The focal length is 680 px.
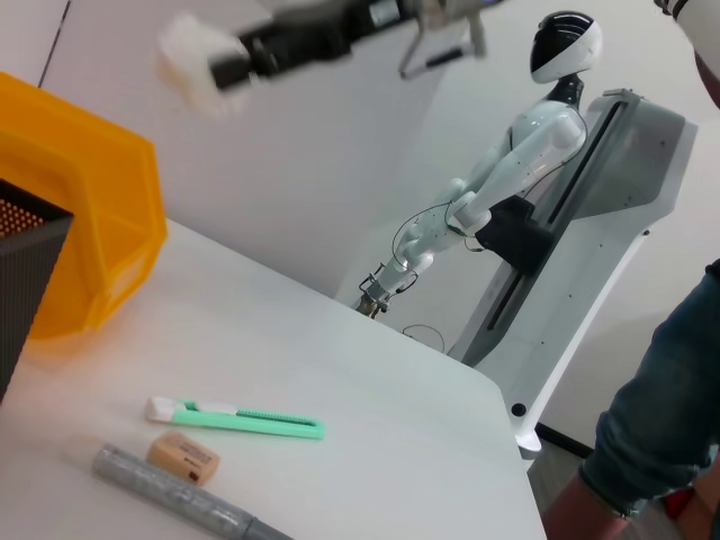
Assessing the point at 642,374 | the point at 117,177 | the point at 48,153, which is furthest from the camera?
the point at 642,374

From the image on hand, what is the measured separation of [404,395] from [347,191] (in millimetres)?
279

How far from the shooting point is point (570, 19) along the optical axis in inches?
74.48

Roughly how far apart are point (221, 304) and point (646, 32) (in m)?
2.270

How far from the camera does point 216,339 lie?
0.535m

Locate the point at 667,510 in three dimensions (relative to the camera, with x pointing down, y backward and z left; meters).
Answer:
(1.012, -2.941, -1.338)

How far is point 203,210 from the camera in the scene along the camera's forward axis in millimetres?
800

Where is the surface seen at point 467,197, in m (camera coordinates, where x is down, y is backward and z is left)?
(-0.208, -1.898, -0.317)

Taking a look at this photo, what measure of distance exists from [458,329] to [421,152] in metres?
0.694

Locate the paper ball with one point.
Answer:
(192,51)

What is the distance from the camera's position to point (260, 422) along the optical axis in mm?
433

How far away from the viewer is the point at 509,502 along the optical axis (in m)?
0.508

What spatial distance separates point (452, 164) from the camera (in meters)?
2.492

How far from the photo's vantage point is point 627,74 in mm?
2415

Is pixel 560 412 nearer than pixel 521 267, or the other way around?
pixel 521 267

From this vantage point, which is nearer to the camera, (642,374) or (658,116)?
(642,374)

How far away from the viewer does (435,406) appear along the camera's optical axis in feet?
2.013

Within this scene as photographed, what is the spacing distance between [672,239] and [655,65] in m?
0.698
